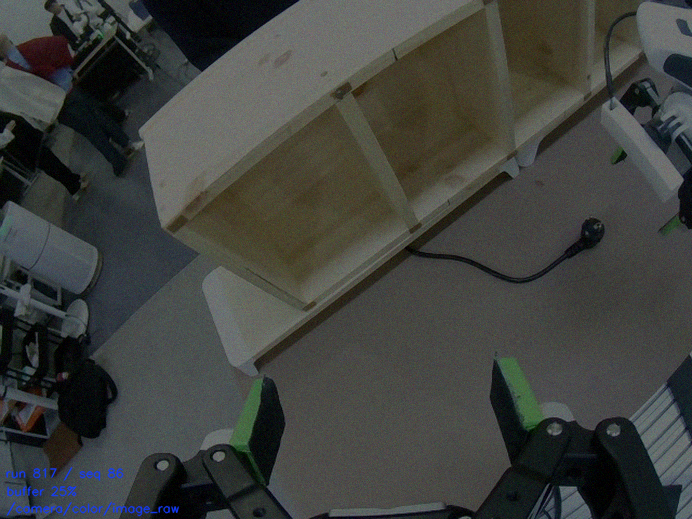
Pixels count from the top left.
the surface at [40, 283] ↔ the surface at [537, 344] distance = 345 centimeters
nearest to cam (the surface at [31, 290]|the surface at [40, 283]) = the surface at [31, 290]
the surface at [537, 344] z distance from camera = 48 centimeters
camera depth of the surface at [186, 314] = 195 centimeters
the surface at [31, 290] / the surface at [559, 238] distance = 300 centimeters
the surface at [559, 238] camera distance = 52 centimeters
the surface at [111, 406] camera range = 195 centimeters
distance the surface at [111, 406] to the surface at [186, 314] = 81 centimeters
